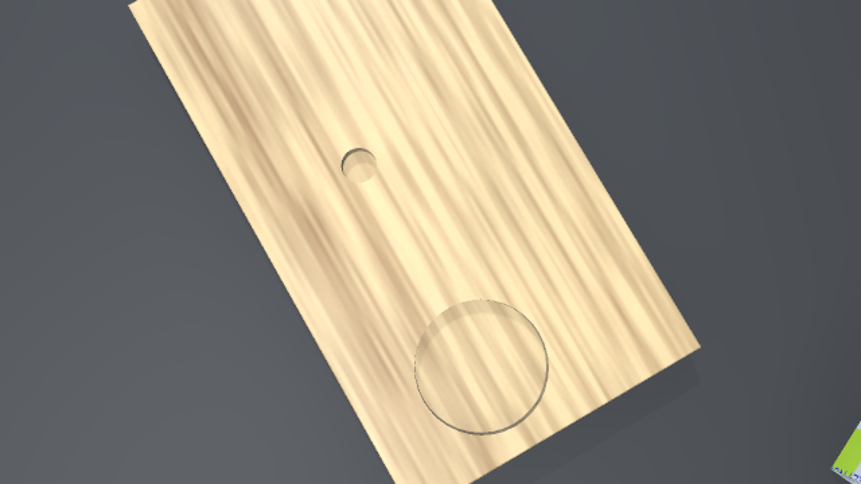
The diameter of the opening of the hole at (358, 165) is 1.3 cm.
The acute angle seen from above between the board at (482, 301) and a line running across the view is 60°.
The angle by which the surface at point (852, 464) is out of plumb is 0°.
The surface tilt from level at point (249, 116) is 0°.
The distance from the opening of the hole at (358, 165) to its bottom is 0.6 cm.
